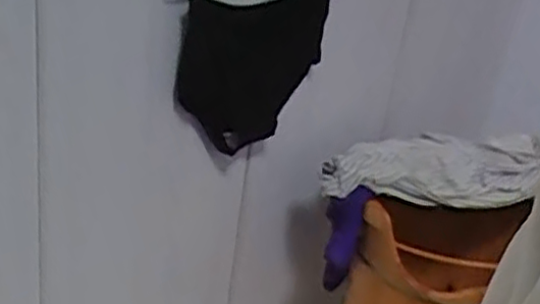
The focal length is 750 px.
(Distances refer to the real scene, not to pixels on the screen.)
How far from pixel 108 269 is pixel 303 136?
1.265 feet

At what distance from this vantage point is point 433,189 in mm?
1234

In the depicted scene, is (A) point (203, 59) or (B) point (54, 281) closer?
(A) point (203, 59)

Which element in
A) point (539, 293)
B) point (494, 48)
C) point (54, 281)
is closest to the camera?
point (539, 293)

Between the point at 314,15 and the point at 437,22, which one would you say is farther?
the point at 437,22

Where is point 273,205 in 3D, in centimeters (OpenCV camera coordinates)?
(0.6, 9.5, 132.8)

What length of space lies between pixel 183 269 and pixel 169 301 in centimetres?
8.1

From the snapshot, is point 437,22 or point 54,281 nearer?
point 54,281

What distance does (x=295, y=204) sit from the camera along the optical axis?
1.375m

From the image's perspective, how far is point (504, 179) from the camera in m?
1.238

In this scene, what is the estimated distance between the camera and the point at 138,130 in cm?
100.6

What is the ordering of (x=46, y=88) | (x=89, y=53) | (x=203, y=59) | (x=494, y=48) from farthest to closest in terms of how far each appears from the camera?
(x=494, y=48) > (x=203, y=59) > (x=89, y=53) > (x=46, y=88)

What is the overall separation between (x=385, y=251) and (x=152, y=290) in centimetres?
39.5

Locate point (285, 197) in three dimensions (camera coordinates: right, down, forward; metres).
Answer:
(0.028, 0.081, 1.339)

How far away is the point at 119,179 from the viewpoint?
1.025m

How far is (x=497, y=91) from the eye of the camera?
1.606 m

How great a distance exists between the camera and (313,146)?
4.251 ft

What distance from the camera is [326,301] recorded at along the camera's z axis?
1642 millimetres

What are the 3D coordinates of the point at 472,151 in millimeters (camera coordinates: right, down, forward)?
(336, -1, 1248)

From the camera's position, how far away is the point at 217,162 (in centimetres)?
115.5

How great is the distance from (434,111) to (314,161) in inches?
12.60

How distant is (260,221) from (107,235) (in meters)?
0.331

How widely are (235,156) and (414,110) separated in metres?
0.448
